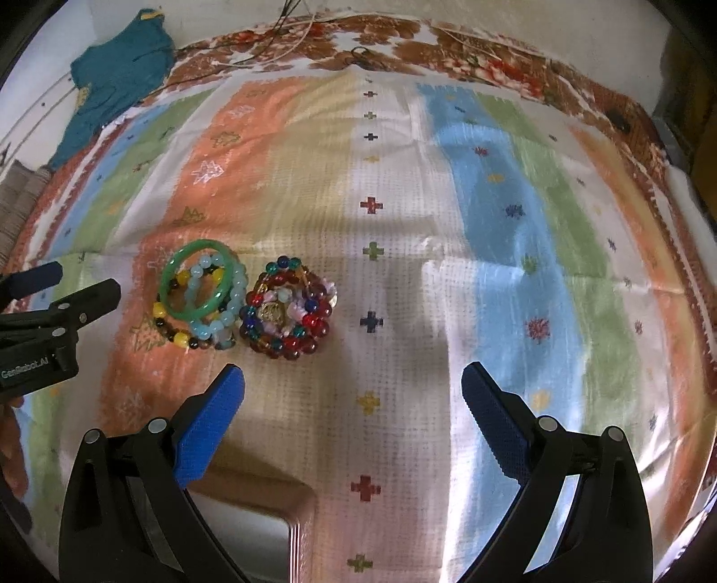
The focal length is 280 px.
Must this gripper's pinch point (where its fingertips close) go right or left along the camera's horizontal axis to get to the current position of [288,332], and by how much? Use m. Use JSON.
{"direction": "left", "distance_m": 0.049}

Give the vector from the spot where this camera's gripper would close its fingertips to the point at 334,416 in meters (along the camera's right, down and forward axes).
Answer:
(-0.016, 0.044, 0.038)

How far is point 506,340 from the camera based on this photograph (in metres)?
0.189

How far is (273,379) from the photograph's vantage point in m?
0.179

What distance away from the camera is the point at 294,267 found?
195 mm

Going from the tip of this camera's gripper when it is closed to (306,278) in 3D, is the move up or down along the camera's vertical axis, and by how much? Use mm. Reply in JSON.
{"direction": "up", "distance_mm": 47}

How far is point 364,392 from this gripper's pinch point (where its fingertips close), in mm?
52

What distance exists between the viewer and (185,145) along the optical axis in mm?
288

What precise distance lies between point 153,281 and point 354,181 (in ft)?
0.703

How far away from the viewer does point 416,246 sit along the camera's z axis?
210 mm

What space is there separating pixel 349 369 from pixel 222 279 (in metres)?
0.123

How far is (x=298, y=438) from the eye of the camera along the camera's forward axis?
0.532ft

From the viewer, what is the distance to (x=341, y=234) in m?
0.211

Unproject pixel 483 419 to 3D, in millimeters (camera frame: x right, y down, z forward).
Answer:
(47, 48, 89)

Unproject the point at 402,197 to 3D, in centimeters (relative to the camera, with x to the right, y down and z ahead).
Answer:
(4.1, -8.8, 24.3)

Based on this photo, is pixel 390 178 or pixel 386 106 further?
pixel 386 106

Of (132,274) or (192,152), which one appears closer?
(132,274)

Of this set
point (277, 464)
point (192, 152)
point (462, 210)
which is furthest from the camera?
point (192, 152)

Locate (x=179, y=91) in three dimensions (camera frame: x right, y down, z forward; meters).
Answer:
(-0.402, -0.457, 0.397)

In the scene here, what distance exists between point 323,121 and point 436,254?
0.776 ft

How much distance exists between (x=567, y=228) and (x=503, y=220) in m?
0.105

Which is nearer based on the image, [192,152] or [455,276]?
[455,276]

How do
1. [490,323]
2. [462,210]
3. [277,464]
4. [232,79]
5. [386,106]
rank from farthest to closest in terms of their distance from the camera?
[232,79] → [386,106] → [462,210] → [490,323] → [277,464]

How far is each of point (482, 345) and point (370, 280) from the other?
0.098 m

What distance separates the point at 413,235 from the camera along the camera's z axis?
0.704 feet

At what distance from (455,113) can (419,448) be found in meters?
0.418

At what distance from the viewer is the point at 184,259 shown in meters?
0.213
